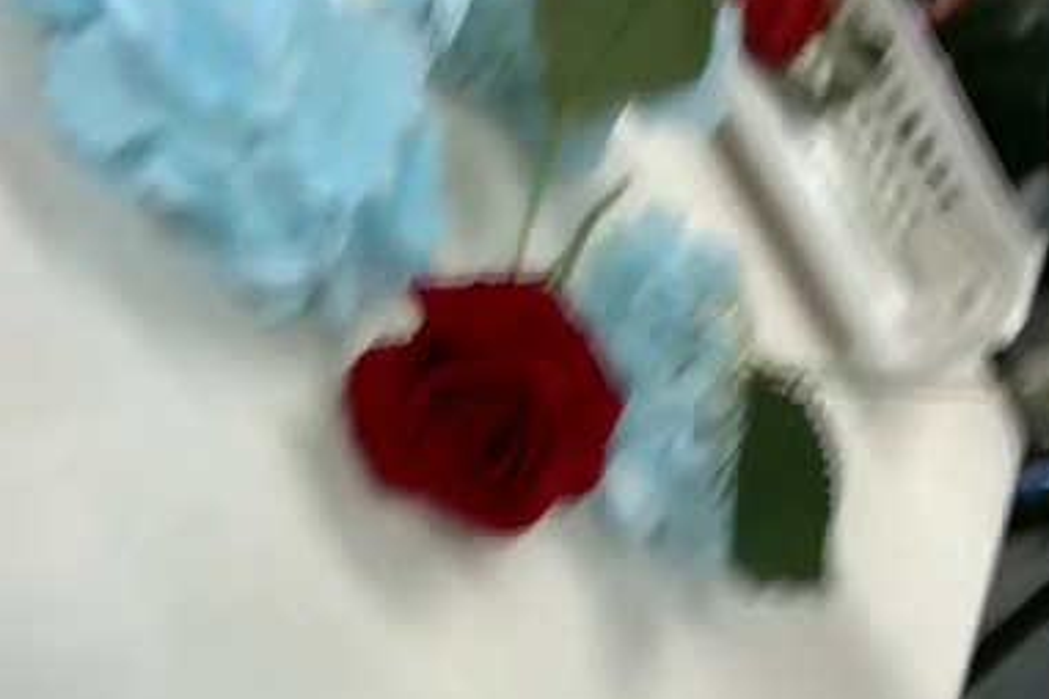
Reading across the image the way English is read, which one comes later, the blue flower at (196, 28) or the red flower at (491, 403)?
the red flower
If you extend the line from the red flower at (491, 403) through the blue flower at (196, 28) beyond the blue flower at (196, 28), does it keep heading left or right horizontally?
left
